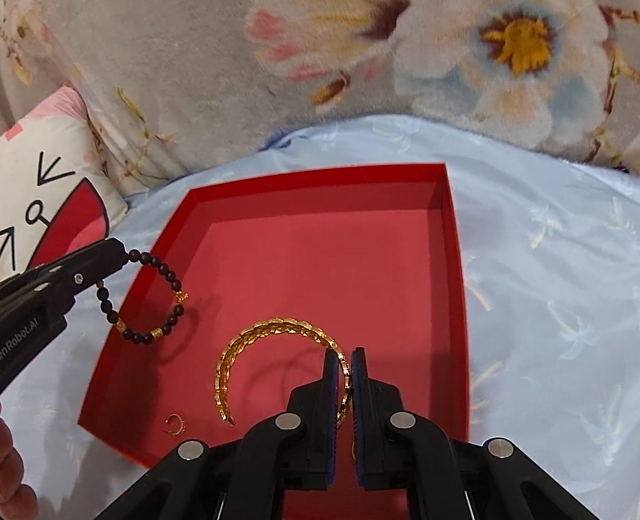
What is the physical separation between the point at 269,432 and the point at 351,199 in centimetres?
22.7

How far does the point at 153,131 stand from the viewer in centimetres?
39.5

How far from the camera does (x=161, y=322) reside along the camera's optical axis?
251mm

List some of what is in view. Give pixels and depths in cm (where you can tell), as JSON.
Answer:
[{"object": "small gold earring", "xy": [175, 424], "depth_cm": 18.8}, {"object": "gold chain bracelet", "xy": [263, 343]}, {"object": "cat-face cushion", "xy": [36, 206]}, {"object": "shallow red tray", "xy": [453, 267]}]

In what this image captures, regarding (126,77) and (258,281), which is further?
(126,77)

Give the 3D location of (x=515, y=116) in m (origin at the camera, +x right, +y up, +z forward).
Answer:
(0.191, 0.150, 0.247)

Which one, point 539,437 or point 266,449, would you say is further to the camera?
point 539,437

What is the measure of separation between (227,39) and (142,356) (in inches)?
12.66

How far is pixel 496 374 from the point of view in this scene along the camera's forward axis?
0.166 metres

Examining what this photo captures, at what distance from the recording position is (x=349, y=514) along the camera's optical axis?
0.129 metres

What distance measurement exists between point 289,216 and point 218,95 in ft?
0.628

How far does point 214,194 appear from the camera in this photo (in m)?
0.297

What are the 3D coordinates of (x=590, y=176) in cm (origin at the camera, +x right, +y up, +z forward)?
(26.7, 9.1, 21.8)

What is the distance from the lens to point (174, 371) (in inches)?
8.60

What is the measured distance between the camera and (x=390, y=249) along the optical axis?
0.798ft

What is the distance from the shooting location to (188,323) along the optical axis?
0.810ft

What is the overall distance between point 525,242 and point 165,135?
0.468 meters

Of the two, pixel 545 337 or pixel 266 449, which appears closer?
pixel 266 449
